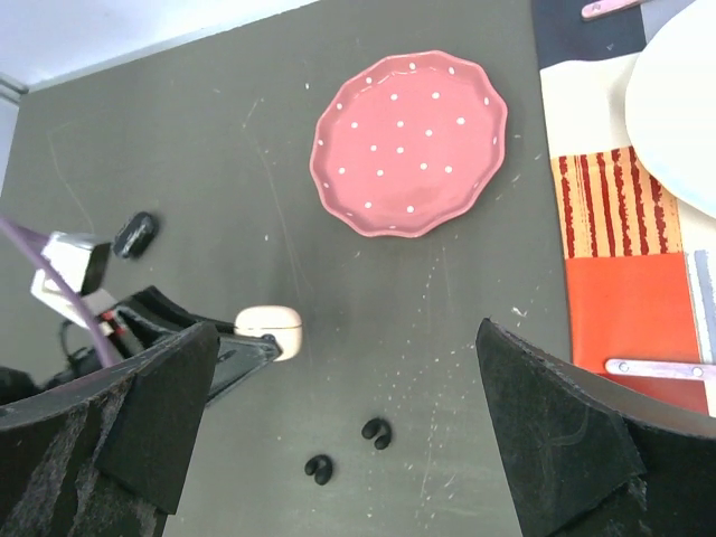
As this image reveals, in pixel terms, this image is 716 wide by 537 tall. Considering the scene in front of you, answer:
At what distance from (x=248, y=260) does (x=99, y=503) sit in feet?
1.38

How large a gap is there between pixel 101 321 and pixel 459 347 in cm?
28.3

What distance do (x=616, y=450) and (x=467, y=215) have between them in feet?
1.15

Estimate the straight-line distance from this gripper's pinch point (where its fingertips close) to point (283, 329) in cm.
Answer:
21.6

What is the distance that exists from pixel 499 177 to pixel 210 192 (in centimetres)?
33.6

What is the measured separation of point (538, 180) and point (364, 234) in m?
0.17

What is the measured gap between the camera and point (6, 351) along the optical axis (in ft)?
2.01

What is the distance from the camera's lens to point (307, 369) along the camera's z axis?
0.44m

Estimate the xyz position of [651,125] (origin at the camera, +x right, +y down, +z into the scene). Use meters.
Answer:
(0.228, -0.113, 0.336)

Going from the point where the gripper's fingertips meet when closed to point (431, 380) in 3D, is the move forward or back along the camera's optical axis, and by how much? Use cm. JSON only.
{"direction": "forward", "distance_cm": 24.0}

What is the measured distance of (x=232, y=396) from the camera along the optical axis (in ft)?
1.51

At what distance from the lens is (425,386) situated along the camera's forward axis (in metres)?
0.39

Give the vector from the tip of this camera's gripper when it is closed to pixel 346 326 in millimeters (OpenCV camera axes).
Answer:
(-8, 33, 281)

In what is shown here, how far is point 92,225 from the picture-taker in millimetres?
603

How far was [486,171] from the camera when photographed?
39.5cm

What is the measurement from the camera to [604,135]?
1.219ft

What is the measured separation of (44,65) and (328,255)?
2.094ft

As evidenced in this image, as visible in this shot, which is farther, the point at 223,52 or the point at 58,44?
the point at 58,44

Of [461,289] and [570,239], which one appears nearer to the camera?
[570,239]

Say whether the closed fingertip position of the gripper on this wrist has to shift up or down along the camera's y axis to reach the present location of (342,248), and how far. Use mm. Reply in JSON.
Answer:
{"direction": "up", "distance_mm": 44}

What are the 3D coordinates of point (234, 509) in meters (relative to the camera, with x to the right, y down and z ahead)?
(-0.123, 0.237, 0.433)

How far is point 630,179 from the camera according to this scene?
35.7cm

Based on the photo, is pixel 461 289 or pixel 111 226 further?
pixel 111 226

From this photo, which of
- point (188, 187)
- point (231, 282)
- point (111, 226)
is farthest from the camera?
point (111, 226)

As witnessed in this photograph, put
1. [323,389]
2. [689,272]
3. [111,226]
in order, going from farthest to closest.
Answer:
[111,226], [323,389], [689,272]

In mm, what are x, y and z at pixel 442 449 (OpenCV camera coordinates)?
(72, 151, 373)

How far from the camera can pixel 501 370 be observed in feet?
0.41
